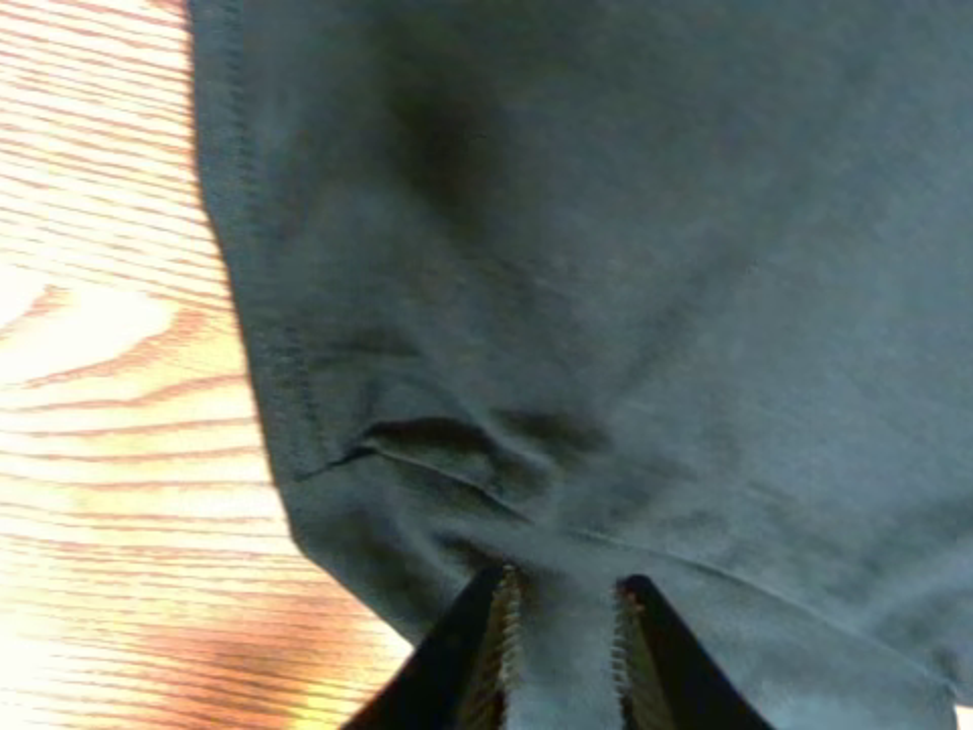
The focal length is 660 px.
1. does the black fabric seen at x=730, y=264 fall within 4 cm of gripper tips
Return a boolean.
false
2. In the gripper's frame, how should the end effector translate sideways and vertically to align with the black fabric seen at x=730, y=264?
3.7 cm to the right, 2.7 cm up
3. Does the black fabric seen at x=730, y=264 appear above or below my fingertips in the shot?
above
